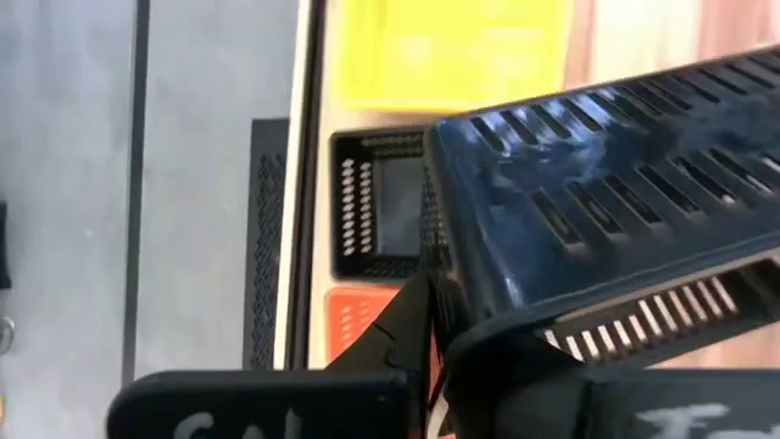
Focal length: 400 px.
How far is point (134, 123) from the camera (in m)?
1.742
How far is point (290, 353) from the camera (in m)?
0.420
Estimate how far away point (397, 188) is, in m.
0.333
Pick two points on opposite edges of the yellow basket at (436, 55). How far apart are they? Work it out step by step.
Actual size ~ 15.3 cm
Opposite edges: (336, 56), (564, 56)
Size in the image = 564 - 336 = 228 px
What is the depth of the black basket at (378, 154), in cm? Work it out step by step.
Actual size ~ 11.1 cm
Opposite edges: (377, 129), (377, 279)
Size in the image = 279 - 129 = 150 px
Depth = focal length * actual size / size in the image = 400 * 11.1 / 150 = 29.6 cm
